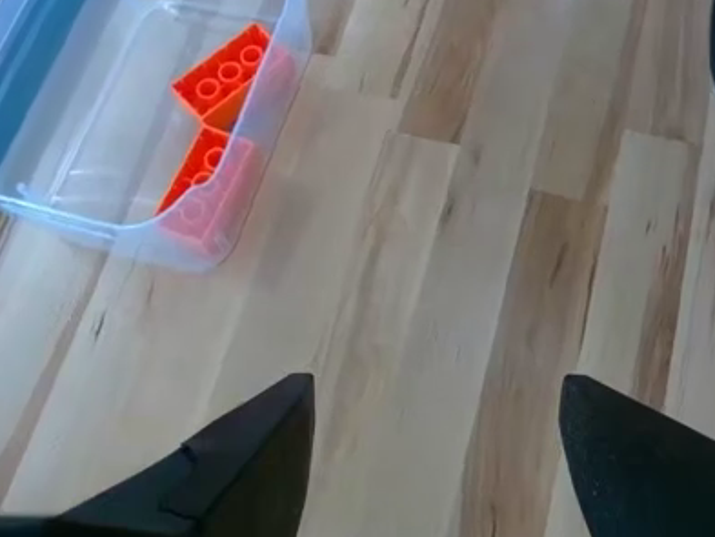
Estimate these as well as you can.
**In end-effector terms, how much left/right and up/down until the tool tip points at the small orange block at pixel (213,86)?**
11.4 centimeters left and 5.7 centimeters up

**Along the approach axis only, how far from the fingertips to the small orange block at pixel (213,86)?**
about 26.2 centimeters

